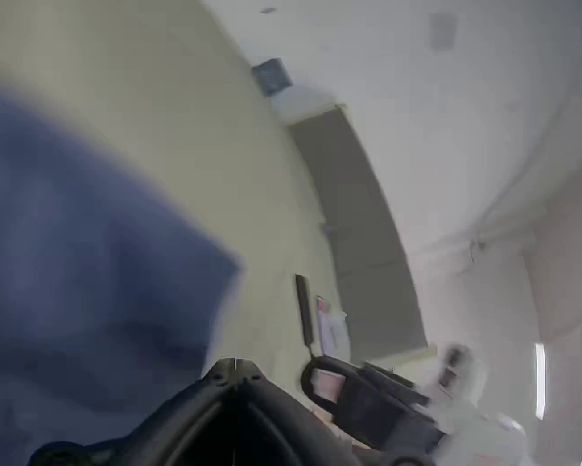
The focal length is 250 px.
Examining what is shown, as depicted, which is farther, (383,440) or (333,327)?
(333,327)

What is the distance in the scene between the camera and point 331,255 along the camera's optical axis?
0.913 meters

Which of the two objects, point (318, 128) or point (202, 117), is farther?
point (318, 128)

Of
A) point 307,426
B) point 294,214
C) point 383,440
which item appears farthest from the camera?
point 294,214

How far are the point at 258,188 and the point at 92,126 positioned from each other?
310mm

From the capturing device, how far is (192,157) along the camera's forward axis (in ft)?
0.806

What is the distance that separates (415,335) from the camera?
0.748 m

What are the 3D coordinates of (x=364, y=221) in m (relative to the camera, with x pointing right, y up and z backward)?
(0.277, 0.045, -0.934)

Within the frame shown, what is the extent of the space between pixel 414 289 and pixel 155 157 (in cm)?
85.6

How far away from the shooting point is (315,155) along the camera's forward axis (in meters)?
1.097

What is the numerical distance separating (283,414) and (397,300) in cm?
84.5

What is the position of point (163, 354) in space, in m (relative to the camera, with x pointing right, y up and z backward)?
(-0.082, -0.080, -0.138)

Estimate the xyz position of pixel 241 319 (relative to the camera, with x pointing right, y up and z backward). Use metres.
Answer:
(-0.051, -0.090, -0.250)

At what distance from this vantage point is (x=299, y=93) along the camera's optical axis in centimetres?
112.1

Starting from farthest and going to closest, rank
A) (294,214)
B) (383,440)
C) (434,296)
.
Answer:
(434,296), (294,214), (383,440)

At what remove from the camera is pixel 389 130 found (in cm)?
147.7

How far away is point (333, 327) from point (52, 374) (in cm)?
65.8

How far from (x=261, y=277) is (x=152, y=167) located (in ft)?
0.664

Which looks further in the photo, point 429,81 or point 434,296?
point 434,296

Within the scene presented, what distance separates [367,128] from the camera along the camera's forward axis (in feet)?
4.704

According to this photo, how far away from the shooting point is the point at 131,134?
0.164 metres

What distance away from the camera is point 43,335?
2.70 inches

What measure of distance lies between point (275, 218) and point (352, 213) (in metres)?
0.565
